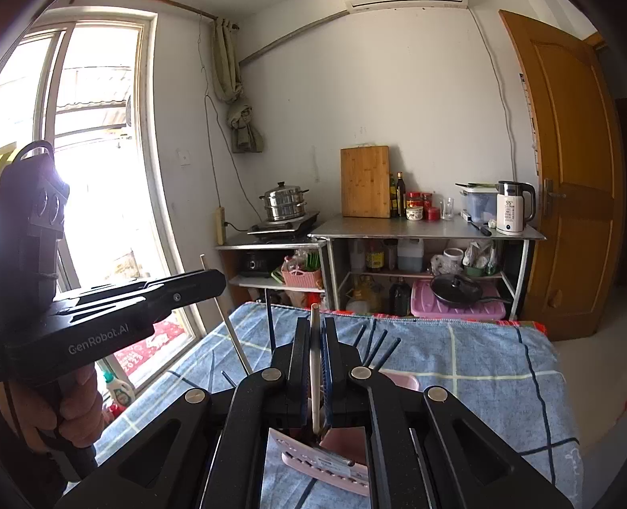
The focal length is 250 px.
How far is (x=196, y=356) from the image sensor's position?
1.551 ft

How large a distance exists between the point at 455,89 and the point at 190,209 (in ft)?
5.734

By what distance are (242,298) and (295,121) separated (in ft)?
4.248

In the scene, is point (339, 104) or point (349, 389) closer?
point (349, 389)

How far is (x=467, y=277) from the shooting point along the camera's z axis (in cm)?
121.5

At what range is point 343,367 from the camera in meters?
0.082

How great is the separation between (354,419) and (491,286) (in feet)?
4.915

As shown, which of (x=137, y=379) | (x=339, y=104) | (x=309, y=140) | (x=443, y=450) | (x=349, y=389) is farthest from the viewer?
(x=309, y=140)

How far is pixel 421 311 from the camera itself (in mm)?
1155

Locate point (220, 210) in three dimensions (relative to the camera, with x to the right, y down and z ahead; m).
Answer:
(-0.579, -0.280, 1.437)

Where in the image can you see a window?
[95,156]

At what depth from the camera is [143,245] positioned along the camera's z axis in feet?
9.596

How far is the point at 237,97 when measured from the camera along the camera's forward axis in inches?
58.46

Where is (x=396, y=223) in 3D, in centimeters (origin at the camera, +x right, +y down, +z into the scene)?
(44.8, -16.8, 127.9)

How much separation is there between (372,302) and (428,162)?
0.956 meters

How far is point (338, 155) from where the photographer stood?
149.7 centimetres

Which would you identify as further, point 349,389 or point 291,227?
point 291,227

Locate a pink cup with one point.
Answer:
(400, 380)

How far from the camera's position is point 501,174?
3.639ft
